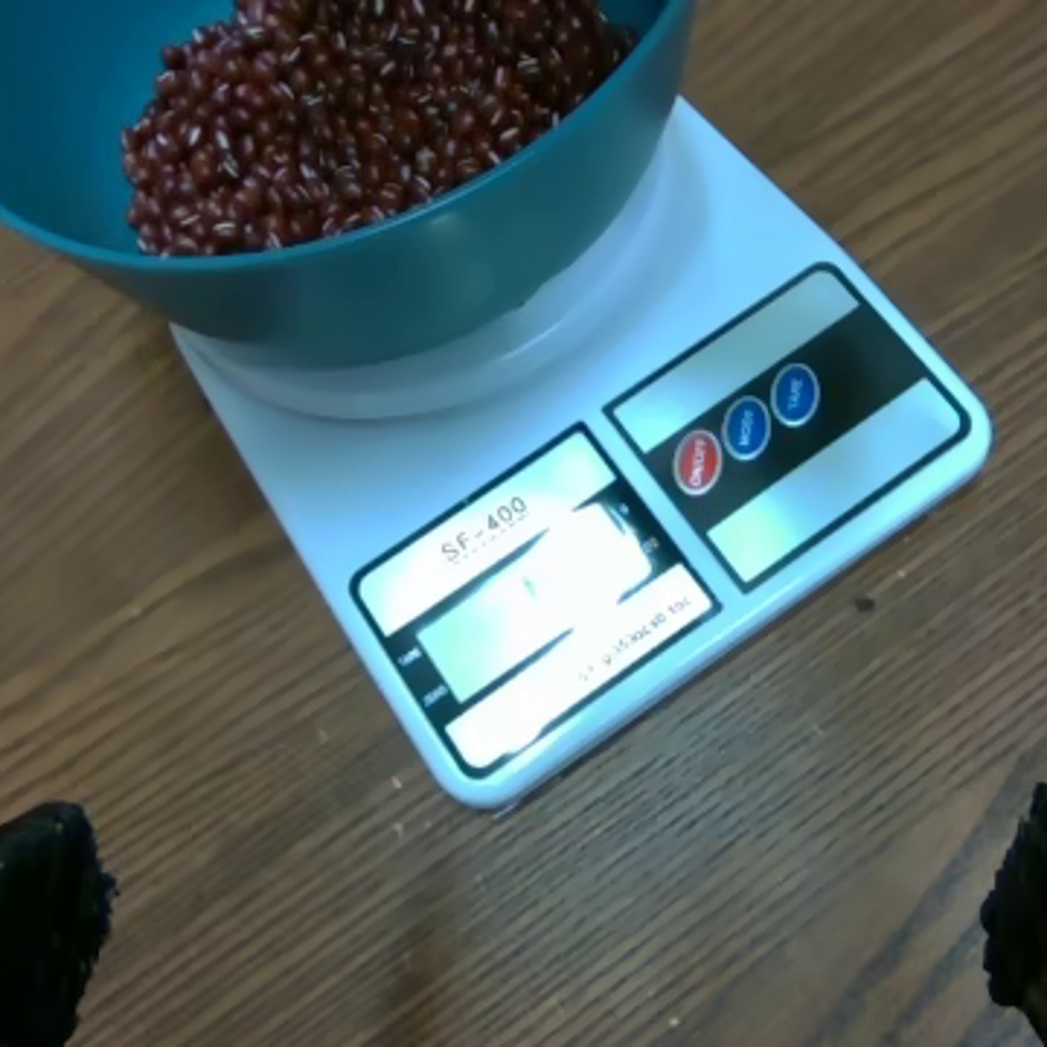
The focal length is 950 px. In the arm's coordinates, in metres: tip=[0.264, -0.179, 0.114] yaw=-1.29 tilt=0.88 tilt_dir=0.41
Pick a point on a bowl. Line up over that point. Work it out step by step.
Bowl: at (364, 277)
Going straight down, the gripper lands at: (646, 903)
Gap right in the image ≈ -0.038 m
Gap up in the image ≈ 0.097 m
Image right, in the arm's axes = (cos(yaw), sin(yaw)) = (cos(-1.29), sin(-1.29)) = (0.277, -0.961)
Image up, in the arm's axes = (-sin(yaw), cos(yaw)) = (0.961, 0.277)
Move = gap right × image right + gap up × image up = -0.038 × (0.277, -0.961) + 0.097 × (0.961, 0.277) = (0.083, 0.063) m
New position = tip + move = (0.264, -0.179) + (0.083, 0.063) = (0.347, -0.116) m
Distance to move = √(0.083² + 0.063²) = 0.104 m
Lined up to begin with (within 0.02 m)? 0.104 ≥ 0.02, so no
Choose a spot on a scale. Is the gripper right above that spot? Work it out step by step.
Scale: at (798, 437)
Going straight down, the gripper lands at: (646, 903)
Gap right in the image ≈ 0.040 m
Gap up in the image ≈ 0.101 m
Image right, in the arm's axes = (cos(yaw), sin(yaw)) = (cos(-1.29), sin(-1.29)) = (0.277, -0.961)
Image up, in the arm's axes = (-sin(yaw), cos(yaw)) = (0.961, 0.277)
Move = gap right × image right + gap up × image up = 0.040 × (0.277, -0.961) + 0.101 × (0.961, 0.277) = (0.108, -0.010) m
New position = tip + move = (0.264, -0.179) + (0.108, -0.010) = (0.372, -0.189) m
Distance to move = √(0.108² + (-0.010)²) = 0.108 m
Lined up (within 0.02 m)? 0.108 ≥ 0.02, so no
